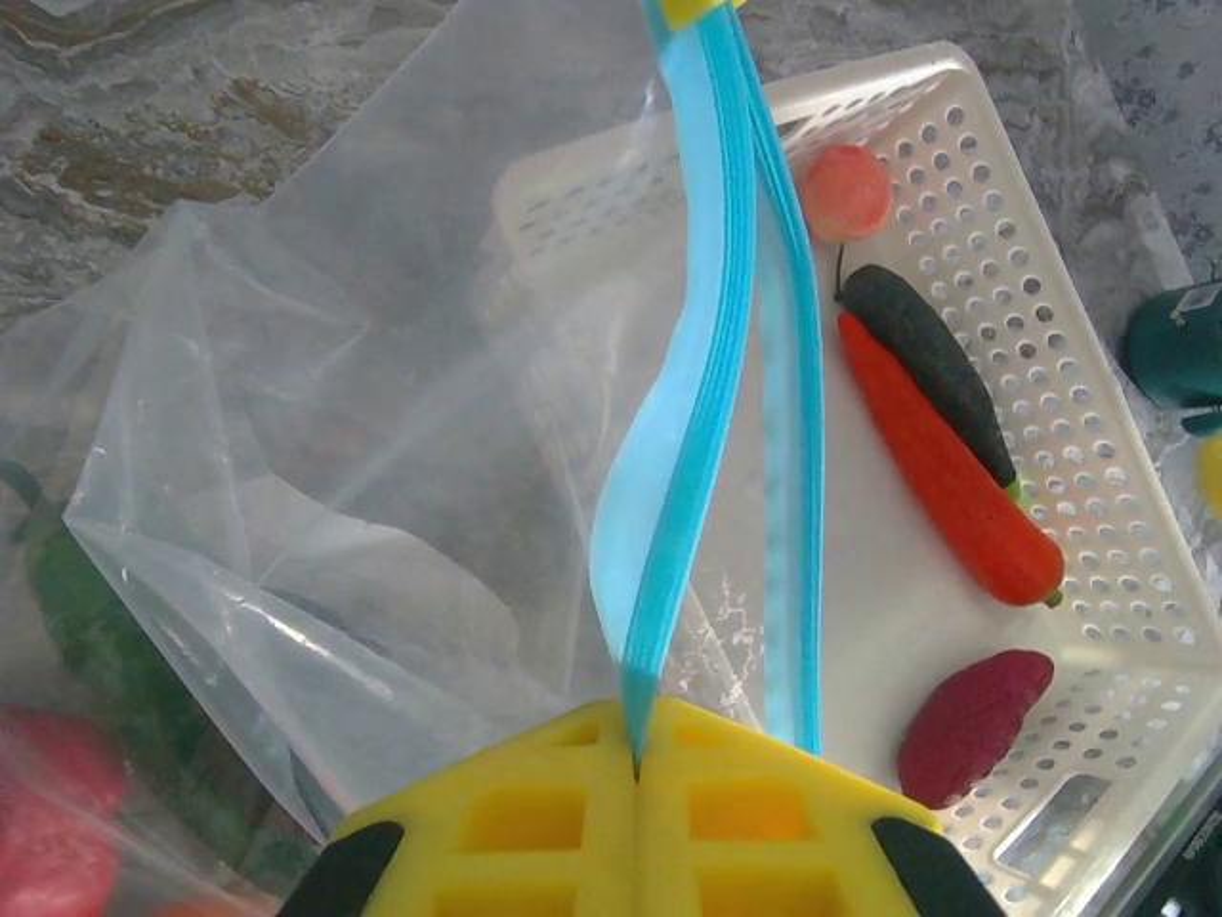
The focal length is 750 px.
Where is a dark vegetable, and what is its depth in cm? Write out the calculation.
Position in the image: (930, 365)
Opposite edges: (856, 271), (1003, 439)
Size in the image = √((1003 - 856)² + (439 - 271)²) = 223 px
Real size ≈ 11.8 cm
Depth = focal length × real size / size in the image = 750 × 11.8 / 223 = 39.7 cm
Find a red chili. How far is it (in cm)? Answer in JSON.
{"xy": [948, 482], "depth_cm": 37.8}
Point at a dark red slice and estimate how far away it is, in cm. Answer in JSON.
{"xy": [974, 725], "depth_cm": 35.2}
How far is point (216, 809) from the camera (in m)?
0.25
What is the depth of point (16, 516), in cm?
23.5
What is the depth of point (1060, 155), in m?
0.50
